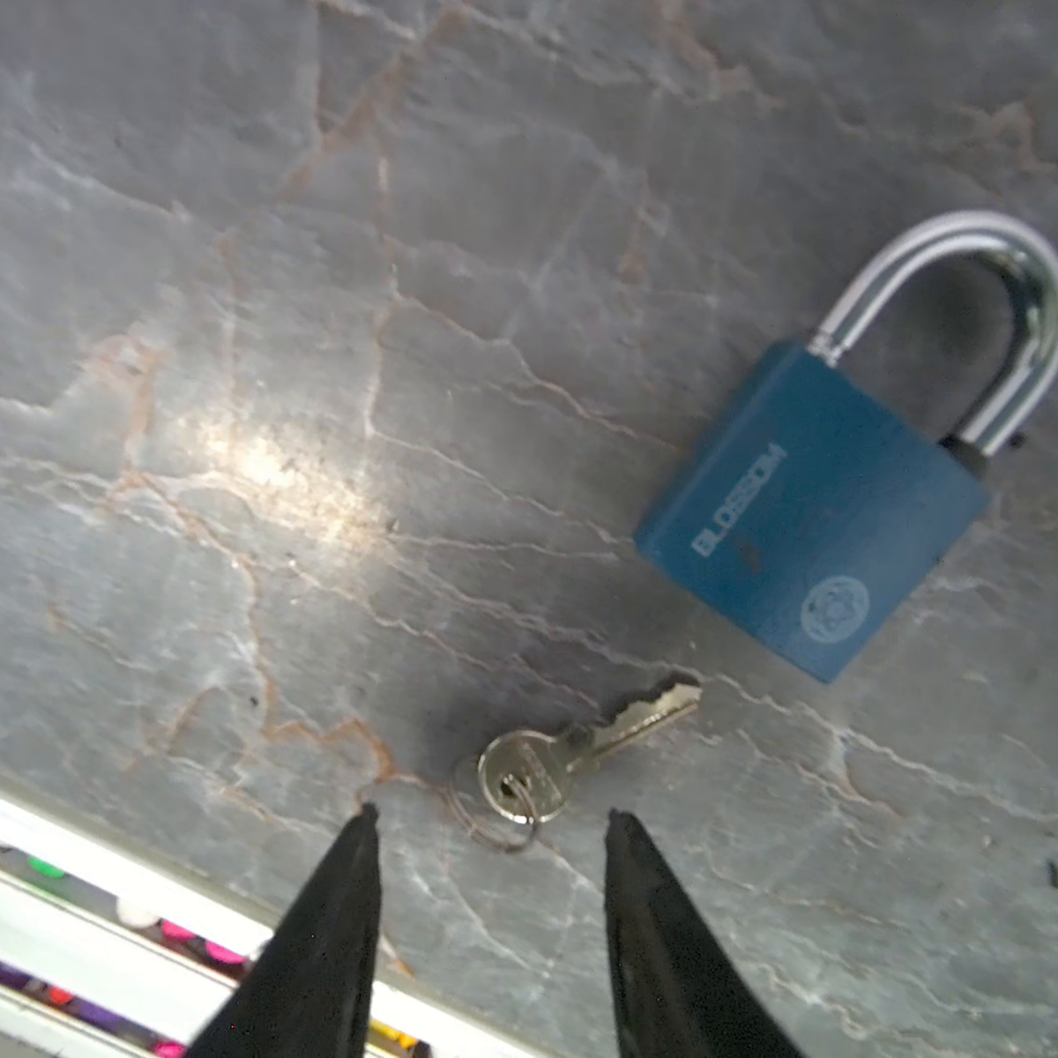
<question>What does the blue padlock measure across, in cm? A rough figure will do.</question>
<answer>Around 4 cm.</answer>
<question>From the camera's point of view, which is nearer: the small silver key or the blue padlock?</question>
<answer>The blue padlock.</answer>
